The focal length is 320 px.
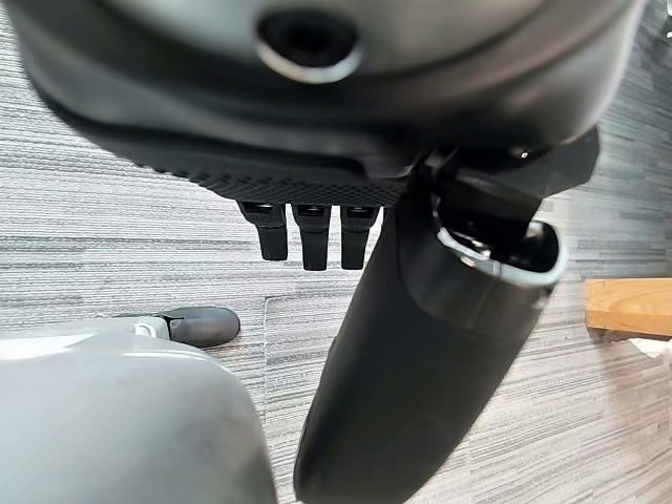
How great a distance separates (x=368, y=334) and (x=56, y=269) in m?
0.647

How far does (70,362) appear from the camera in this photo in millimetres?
141

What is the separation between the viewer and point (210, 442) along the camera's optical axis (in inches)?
4.59

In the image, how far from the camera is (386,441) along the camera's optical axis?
0.073m

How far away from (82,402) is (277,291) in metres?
0.511

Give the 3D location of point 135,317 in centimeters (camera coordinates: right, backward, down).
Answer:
(-35.0, -51.9, 8.7)

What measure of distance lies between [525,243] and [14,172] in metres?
0.716

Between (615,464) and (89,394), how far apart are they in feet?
4.812

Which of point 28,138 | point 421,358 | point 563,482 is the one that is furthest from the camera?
point 563,482

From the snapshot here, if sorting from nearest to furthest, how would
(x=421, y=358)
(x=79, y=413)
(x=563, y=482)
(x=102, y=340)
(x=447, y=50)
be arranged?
(x=447, y=50)
(x=421, y=358)
(x=79, y=413)
(x=102, y=340)
(x=563, y=482)

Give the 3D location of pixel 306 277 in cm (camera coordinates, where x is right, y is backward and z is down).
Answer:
(-9.0, -64.2, 2.7)

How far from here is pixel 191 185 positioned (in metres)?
0.571

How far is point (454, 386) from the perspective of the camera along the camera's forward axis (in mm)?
65

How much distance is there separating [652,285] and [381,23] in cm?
107.2

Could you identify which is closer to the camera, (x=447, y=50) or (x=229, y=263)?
(x=447, y=50)

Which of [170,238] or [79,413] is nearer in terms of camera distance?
[79,413]

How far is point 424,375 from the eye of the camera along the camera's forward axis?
65 mm

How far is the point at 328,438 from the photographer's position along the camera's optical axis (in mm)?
77

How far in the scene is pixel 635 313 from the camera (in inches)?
32.02

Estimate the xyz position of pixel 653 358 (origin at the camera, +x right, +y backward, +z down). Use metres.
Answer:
(1.052, -1.094, 0.328)

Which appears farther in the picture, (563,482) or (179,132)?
(563,482)

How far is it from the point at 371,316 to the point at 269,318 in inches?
22.91

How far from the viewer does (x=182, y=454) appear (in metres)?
0.107
